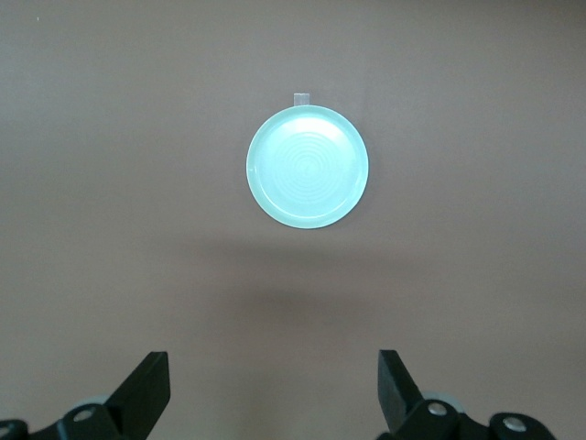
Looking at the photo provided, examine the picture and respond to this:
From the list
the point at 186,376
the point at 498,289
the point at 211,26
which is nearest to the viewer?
the point at 211,26

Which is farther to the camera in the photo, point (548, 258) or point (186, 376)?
point (186, 376)

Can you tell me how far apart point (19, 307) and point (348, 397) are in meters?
0.59

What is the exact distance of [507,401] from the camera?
590mm

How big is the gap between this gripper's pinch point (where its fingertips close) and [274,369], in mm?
481

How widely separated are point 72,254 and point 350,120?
509 millimetres

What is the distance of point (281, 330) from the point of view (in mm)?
595

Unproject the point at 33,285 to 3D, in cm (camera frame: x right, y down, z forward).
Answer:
(-45.5, 10.7, 60.9)

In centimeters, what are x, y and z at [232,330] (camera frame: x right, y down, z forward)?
(-10.8, 18.0, 60.0)

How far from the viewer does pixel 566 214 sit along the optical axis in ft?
1.78

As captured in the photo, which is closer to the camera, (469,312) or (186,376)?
(469,312)

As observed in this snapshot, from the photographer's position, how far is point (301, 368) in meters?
0.60

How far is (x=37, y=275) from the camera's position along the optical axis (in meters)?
0.61

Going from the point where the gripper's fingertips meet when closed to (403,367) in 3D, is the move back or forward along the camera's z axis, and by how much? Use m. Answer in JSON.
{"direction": "back", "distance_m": 0.032}

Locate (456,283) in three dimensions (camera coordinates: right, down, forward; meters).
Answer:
(0.258, 0.096, 0.567)

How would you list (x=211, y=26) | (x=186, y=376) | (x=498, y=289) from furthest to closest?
(x=186, y=376) > (x=498, y=289) > (x=211, y=26)

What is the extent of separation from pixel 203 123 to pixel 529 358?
65.0 centimetres

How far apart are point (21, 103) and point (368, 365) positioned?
2.322 ft

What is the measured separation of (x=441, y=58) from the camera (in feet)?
1.70

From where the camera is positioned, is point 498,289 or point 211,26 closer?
point 211,26

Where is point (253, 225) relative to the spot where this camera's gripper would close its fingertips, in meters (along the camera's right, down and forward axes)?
(-0.058, -0.061, 0.408)

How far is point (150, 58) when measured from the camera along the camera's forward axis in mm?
541

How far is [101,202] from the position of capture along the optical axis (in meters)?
0.58

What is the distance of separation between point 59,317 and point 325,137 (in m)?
0.55

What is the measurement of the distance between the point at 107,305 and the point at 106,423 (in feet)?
1.91

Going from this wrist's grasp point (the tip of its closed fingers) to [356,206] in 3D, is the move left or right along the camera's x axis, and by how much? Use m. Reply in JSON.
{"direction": "right", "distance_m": 0.106}

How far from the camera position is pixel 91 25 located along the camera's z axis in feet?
1.76
